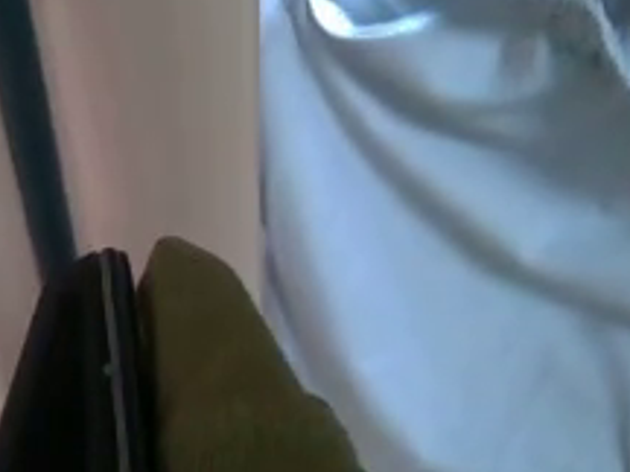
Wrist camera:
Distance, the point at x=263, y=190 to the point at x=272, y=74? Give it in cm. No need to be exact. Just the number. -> 7
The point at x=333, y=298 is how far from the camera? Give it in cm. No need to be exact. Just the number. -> 59
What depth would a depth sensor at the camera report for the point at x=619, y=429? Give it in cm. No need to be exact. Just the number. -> 57
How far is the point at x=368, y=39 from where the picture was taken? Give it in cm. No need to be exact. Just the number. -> 51
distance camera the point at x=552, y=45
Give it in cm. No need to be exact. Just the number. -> 48
